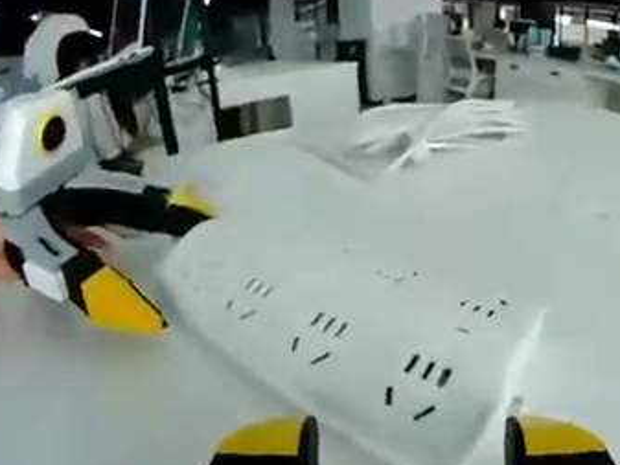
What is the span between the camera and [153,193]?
270 mm

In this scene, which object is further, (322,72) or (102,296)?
(322,72)

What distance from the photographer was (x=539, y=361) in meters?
0.15

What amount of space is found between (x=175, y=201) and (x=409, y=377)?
0.21m

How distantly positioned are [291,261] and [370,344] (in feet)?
0.23

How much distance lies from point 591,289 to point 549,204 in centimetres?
12.3

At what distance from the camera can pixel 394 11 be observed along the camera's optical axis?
12.880 ft

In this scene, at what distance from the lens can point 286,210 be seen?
1.094 feet

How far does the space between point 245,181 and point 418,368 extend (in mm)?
335

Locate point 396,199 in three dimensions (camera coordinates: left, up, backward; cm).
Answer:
(-7.3, 2.9, -32.5)

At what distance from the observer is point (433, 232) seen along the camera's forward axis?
26.7 cm

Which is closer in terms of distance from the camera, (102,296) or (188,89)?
(102,296)

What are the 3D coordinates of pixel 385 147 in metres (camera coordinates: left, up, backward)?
(-0.080, 0.093, -0.413)

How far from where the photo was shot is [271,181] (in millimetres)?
410

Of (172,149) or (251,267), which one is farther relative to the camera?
(172,149)

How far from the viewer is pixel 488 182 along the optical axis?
1.106ft

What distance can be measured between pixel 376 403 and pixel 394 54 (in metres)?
4.60

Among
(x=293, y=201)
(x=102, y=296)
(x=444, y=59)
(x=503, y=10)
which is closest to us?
(x=102, y=296)

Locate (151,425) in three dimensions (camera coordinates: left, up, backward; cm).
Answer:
(7.8, -8.4, -15.3)

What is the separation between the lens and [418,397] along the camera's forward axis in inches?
4.62

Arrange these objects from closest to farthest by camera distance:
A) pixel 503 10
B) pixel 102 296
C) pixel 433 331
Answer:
pixel 433 331, pixel 102 296, pixel 503 10

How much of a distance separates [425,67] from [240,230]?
3.78 meters

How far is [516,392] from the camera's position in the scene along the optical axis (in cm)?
13.6
